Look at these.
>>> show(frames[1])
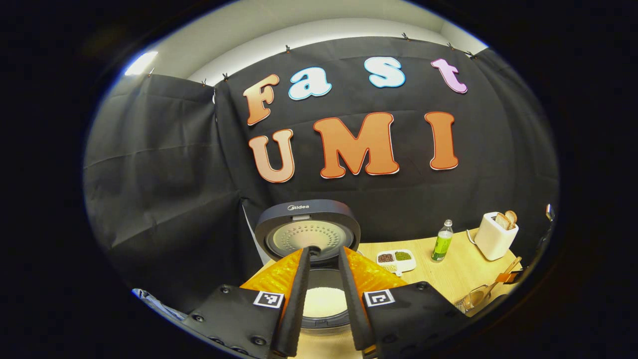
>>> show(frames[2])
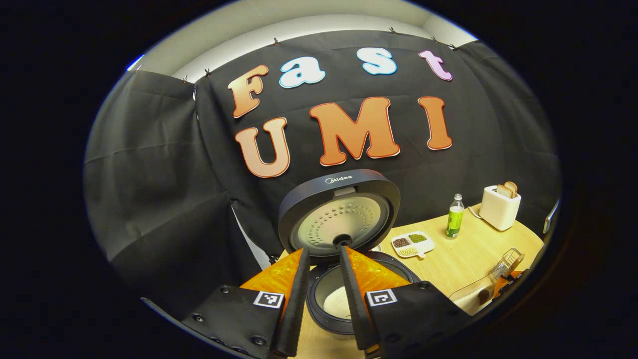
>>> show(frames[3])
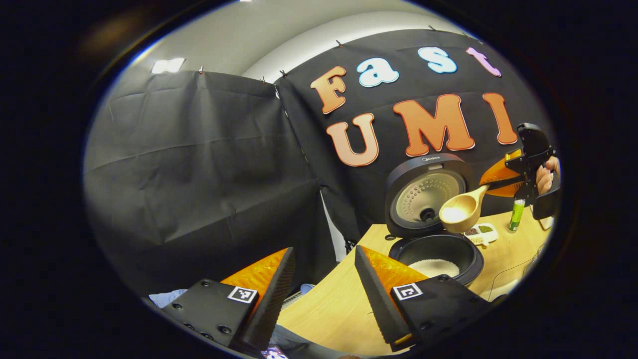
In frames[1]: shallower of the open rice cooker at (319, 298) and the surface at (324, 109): the open rice cooker at (319, 298)
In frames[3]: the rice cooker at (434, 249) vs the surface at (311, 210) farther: the surface at (311, 210)
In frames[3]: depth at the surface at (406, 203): 0.351 m
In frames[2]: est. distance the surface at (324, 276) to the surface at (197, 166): 0.909 m
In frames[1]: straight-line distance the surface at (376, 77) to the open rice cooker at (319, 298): 1.027 m
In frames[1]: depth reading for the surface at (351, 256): 0.125 m
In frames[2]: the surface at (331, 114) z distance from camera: 0.638 m
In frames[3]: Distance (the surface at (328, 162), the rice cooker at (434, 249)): 0.901 m
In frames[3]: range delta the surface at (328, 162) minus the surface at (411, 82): 0.562 m
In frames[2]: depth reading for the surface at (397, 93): 0.560 m
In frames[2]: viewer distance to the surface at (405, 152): 0.628 m
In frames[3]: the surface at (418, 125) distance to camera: 0.613 m
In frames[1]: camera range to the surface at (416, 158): 0.602 m
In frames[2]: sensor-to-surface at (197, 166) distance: 0.731 m
